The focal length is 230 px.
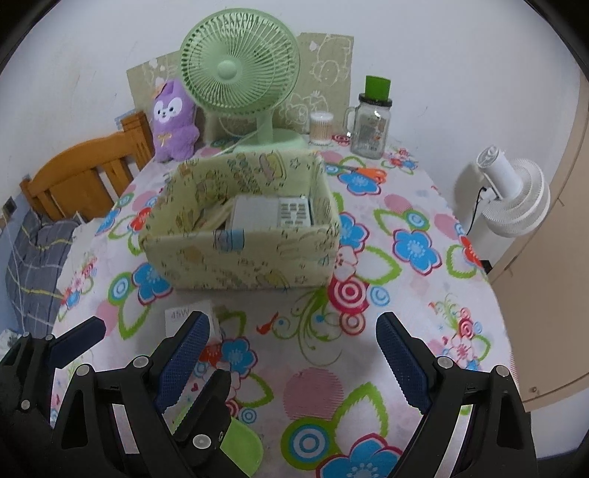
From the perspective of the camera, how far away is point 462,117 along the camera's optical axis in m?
0.479

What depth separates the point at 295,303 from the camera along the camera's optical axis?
246 mm

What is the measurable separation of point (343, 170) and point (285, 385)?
38.4 cm

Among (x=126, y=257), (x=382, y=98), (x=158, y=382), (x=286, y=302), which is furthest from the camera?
(x=382, y=98)

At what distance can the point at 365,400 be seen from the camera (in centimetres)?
17.1

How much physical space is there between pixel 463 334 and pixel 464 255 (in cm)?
13.6

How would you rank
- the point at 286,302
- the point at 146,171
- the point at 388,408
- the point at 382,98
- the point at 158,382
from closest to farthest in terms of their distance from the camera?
the point at 158,382, the point at 388,408, the point at 286,302, the point at 382,98, the point at 146,171

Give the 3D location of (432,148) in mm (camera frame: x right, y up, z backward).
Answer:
(425, 286, -574)

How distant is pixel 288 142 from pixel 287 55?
0.221 metres

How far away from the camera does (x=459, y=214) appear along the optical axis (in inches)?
29.75

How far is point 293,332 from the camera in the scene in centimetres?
22.3

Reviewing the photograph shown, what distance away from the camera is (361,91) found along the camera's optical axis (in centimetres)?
47.5

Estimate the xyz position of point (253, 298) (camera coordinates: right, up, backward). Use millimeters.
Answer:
(-47, -68, -251)

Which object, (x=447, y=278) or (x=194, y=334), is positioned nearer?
(x=194, y=334)

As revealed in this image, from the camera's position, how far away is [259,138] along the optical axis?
46.4 cm

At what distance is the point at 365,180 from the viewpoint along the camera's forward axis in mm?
408

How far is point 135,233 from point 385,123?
0.520 m

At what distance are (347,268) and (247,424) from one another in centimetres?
21.0

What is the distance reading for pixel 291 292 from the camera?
25.5 cm

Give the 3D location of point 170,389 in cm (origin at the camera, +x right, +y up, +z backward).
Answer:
(-4.6, -5.4, -6.1)

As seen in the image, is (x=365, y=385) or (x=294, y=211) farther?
(x=294, y=211)

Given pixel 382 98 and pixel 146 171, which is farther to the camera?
pixel 146 171

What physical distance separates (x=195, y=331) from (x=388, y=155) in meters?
0.538
